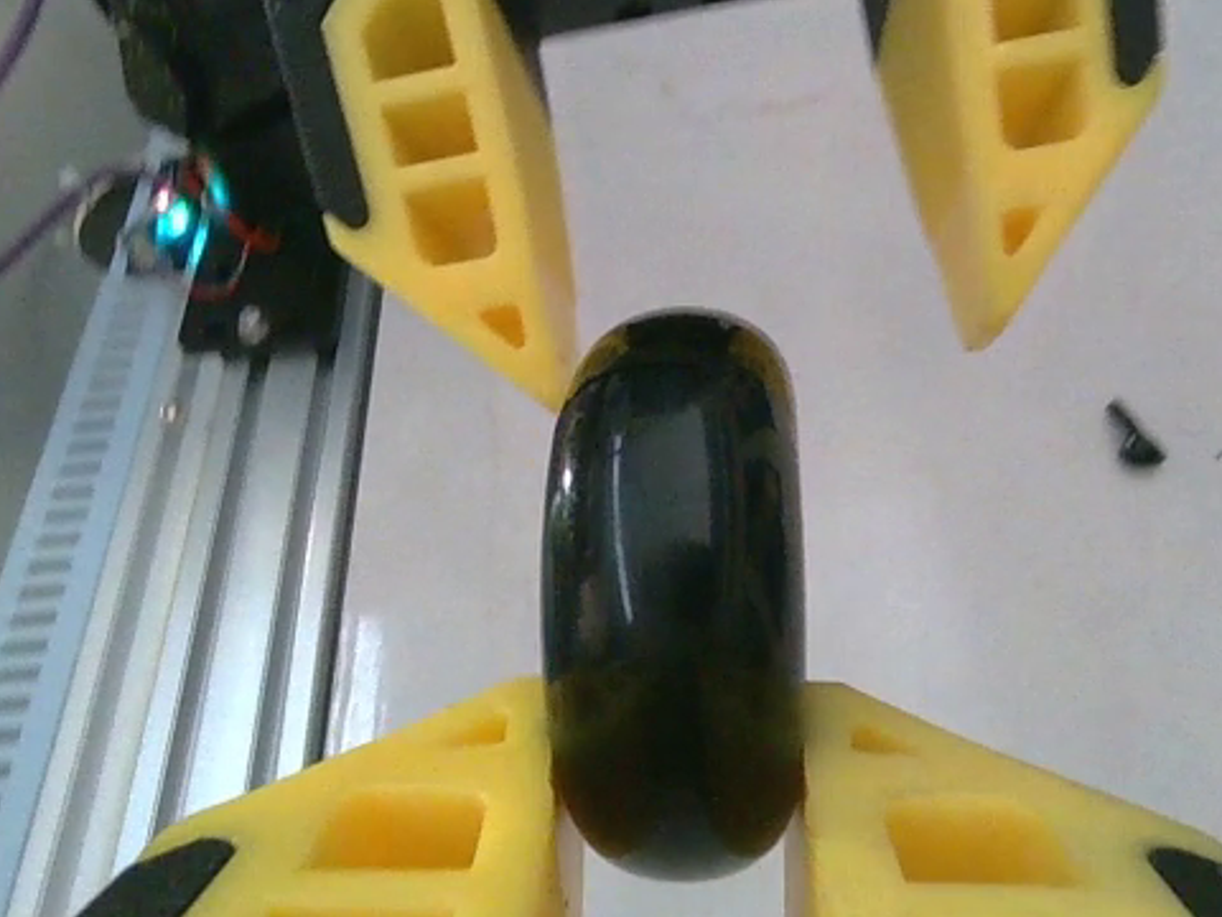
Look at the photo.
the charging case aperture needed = 1.9cm
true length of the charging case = 4.5cm
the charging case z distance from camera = 6.8cm
